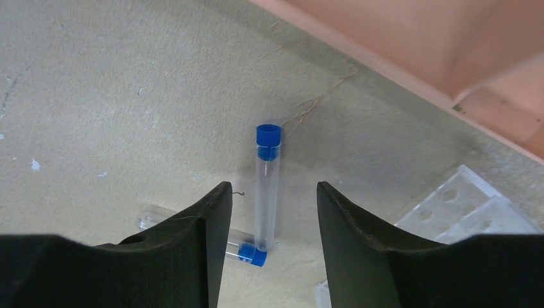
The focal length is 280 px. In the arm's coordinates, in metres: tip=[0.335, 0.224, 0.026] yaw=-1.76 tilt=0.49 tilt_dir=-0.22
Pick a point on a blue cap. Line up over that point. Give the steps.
Blue cap: pixel (269, 131)
Going straight down, the gripper lands at: (273, 174)
Gap right in the image ≈ -0.003 m
Gap up in the image ≈ 0.029 m
Image right, in the arm's axes = (cos(yaw), sin(yaw)) = (cos(-1.76), sin(-1.76)) = (-0.188, -0.982)
Image up, in the arm's axes = (-sin(yaw), cos(yaw)) = (0.982, -0.188)
Move = gap right · image right + gap up · image up = -0.003 · (-0.188, -0.982) + 0.029 · (0.982, -0.188) = (0.029, -0.003) m
Goal = tip + move = (0.335, 0.224) + (0.029, -0.003) = (0.364, 0.221) m
Length of the move = √(0.029² + (-0.003)²) = 0.029 m
Lined up already (within 0.02 m)? 0.029 ≥ 0.02, so no
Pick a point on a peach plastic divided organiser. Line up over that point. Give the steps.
Peach plastic divided organiser: pixel (458, 48)
Going straight down, the gripper lands at: (273, 174)
Gap right in the image ≈ 0.073 m
Gap up in the image ≈ 0.071 m
Image right, in the arm's axes = (cos(yaw), sin(yaw)) = (cos(-1.76), sin(-1.76)) = (-0.188, -0.982)
Image up, in the arm's axes = (-sin(yaw), cos(yaw)) = (0.982, -0.188)
Move = gap right · image right + gap up · image up = 0.073 · (-0.188, -0.982) + 0.071 · (0.982, -0.188) = (0.056, -0.085) m
Goal = tip + move = (0.335, 0.224) + (0.056, -0.085) = (0.391, 0.139) m
Length of the move = √(0.056² + (-0.085)²) = 0.102 m
Lined up already (within 0.02 m)? 0.102 ≥ 0.02, so no
